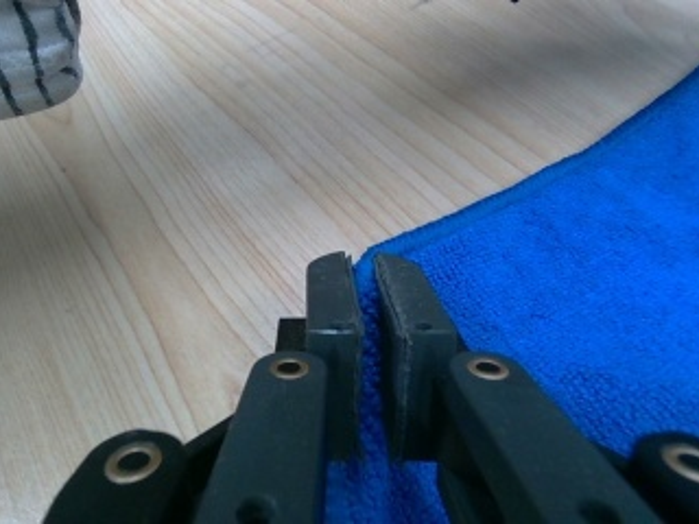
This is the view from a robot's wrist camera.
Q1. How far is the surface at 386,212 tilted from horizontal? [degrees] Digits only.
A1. 0

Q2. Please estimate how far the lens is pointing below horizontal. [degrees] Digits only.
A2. 57

